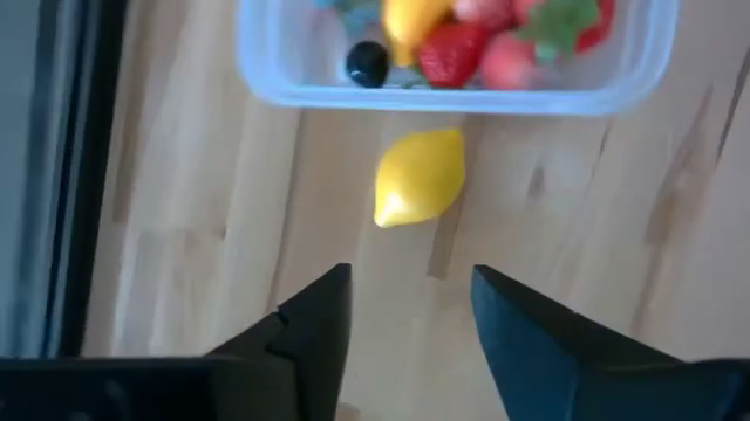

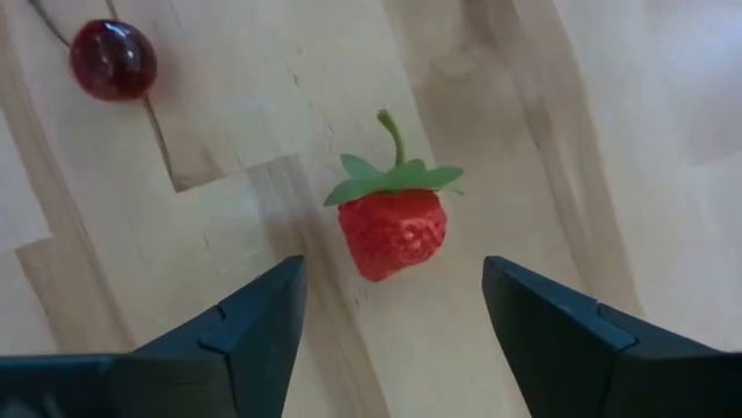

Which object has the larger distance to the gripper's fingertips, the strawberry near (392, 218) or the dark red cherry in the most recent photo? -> dark red cherry
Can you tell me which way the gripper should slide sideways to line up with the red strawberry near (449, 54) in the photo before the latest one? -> right
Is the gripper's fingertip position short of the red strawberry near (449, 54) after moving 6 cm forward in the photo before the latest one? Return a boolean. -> True
